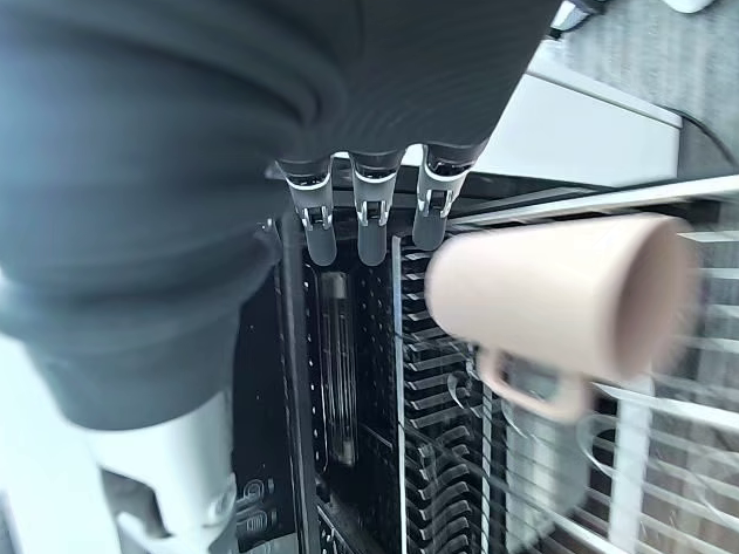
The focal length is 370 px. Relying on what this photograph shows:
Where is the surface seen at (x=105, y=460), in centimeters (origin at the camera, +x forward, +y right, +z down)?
(7.7, -5.8, 4.0)

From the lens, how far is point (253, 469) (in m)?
0.296

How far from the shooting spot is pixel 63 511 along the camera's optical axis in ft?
0.453

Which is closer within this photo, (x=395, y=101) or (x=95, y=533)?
(x=395, y=101)

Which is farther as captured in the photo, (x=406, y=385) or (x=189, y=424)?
(x=406, y=385)

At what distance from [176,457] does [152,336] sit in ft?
0.108

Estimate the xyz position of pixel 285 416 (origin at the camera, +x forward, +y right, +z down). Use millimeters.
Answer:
(306, -72, 119)

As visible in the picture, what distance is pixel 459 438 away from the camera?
442 mm

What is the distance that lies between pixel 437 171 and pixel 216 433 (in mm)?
99

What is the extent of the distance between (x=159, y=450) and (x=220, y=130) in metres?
0.065

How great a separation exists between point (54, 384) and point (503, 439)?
502mm

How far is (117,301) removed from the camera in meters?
0.053

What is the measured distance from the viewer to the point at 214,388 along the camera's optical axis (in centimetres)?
7.3

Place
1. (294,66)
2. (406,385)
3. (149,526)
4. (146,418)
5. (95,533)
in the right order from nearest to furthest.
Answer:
1. (294,66)
2. (146,418)
3. (149,526)
4. (95,533)
5. (406,385)

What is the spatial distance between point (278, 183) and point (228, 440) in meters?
0.061

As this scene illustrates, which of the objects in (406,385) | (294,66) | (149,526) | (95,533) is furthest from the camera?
(406,385)

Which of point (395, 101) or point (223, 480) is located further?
point (223, 480)

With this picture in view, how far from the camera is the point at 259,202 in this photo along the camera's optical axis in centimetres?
6.2

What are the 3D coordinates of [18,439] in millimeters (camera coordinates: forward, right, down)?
(127, -131, 60)

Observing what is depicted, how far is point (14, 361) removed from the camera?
122mm

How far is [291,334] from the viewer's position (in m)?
0.288

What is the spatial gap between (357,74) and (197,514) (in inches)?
3.93

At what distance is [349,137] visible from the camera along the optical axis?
2.72 inches
